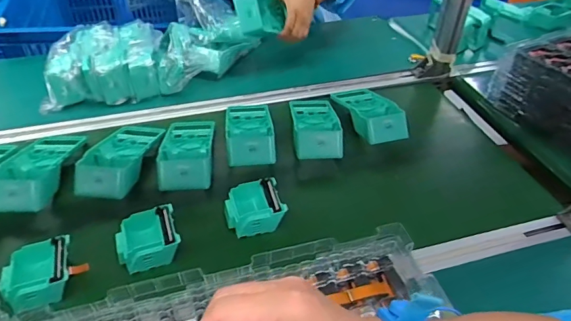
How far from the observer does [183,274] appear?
1.379ft

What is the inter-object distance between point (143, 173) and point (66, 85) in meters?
0.295

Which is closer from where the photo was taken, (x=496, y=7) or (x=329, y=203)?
(x=329, y=203)

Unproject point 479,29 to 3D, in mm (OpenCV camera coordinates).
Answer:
(562, -381, 1234)

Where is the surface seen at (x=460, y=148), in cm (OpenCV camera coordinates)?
(37.7, -2.6, 91.6)

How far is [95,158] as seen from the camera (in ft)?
2.301

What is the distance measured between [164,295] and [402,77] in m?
0.808

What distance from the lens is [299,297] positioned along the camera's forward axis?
245mm

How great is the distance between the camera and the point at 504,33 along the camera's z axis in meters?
1.327

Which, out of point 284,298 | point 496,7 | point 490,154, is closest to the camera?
point 284,298

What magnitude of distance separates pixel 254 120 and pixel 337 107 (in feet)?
0.573

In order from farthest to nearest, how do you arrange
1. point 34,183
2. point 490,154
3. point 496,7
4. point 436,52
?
point 496,7 → point 436,52 → point 490,154 → point 34,183

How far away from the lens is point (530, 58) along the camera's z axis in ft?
2.910

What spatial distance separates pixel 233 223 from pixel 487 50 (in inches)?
38.10

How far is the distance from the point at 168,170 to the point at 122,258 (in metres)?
0.156

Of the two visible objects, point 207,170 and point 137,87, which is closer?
point 207,170

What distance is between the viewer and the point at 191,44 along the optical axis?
94.7cm

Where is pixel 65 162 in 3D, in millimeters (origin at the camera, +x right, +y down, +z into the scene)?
(-355, 4, 687)

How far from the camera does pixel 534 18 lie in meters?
1.401

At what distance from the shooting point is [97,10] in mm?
1749

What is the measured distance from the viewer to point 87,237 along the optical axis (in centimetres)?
61.8

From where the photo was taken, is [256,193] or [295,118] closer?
[256,193]

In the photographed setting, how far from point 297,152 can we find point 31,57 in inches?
31.55
